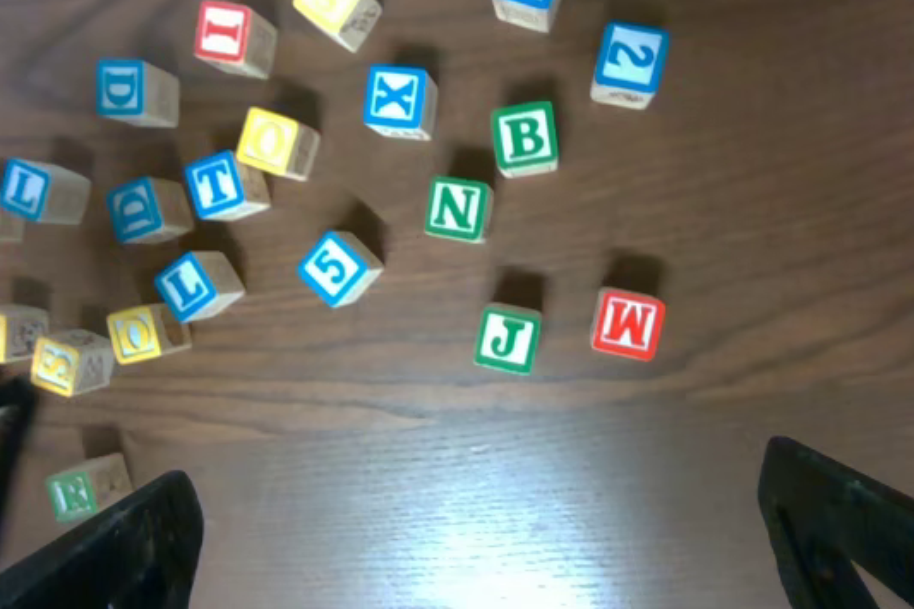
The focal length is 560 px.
Operator: Someone told to hand over the right one of the yellow cube at x=148, y=333 and the green picture cube at x=525, y=134, as seen in this photo, gives the yellow cube at x=148, y=333. Was that wrong?
Robot: yes
Operator: Coming at the yellow cube at x=148, y=333 from the side nearest the gripper: is that from the left or right in the image?
Robot: right
Operator: Rotate this image 180 degrees: would the yellow cube at x=148, y=333 then appear higher than the green picture cube at x=525, y=134?
Robot: yes
Operator: With y pointing up, when moving the mouse from the yellow cube at x=148, y=333 to the green picture cube at x=525, y=134, is the vertical offset negative or positive?
Robot: positive
